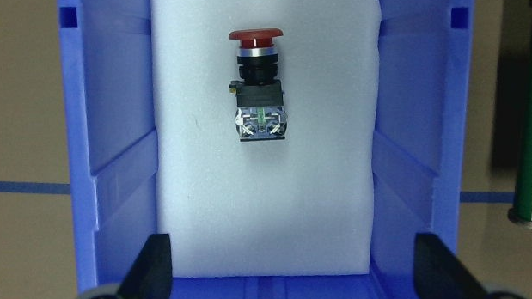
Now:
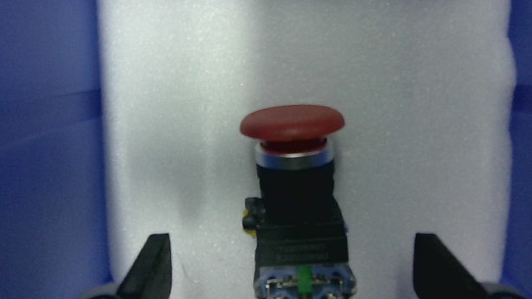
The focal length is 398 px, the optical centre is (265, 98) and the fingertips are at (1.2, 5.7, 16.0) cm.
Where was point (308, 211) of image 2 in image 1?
[263, 79]
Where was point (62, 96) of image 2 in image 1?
[132, 17]
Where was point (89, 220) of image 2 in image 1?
[143, 93]
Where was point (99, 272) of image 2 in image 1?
[148, 126]
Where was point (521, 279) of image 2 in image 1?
[385, 132]
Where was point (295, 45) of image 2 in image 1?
out of view
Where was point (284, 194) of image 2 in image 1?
[251, 70]
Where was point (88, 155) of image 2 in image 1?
[145, 53]
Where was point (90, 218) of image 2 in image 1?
[144, 92]
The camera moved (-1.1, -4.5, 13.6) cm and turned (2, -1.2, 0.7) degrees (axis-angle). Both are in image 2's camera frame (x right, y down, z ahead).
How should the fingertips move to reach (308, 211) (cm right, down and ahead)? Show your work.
Same point in image 1: (263, 79)
Lens distortion: small
Corrected for the turn = (263, 79) rotated by (-2, 1.2, -0.7) degrees = (271, 93)
Parallax in y = 93 - 211 = -118 px
Pixels from centre = 93 - 98 = -5 px
Depth = (focal length * move down - pixels from centre * move ahead) / parallax = (398 * (-4.5) - (-5) * 13.6) / (-118) = (-1791 - (-68)) / (-118) = -1723 / (-118) = 14.6 cm
Right of the camera = (x - centre x) * depth / focal length = (308 - 265) * 14.6 / 398 = 1.6 cm
Down from the camera = (y - centre y) * depth / focal length = (211 - 98) * 14.6 / 398 = 4.1 cm
Offset = (right, down, depth) - fingertips = (1.6, 4.1, 14.6) - (1.2, 5.7, 16.0) = (0.4, -1.6, -1.4) cm
Between the fingers? maybe
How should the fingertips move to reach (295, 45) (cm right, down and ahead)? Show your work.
Same point in image 1: out of view, so can't triangulate
Estimated depth ~ 16.6 cm
Right of the camera = (x - centre x) * depth / focal length = (295 - 265) * 16.6 / 398 = 1.3 cm
Down from the camera = (y - centre y) * depth / focal length = (45 - 98) * 16.6 / 398 = -2.2 cm
Offset = (right, down, depth) - fingertips = (1.3, -2.2, 16.6) - (1.2, 5.7, 16.0) = (0.1, -7.9, 0.6) cm
Between the fingers? no
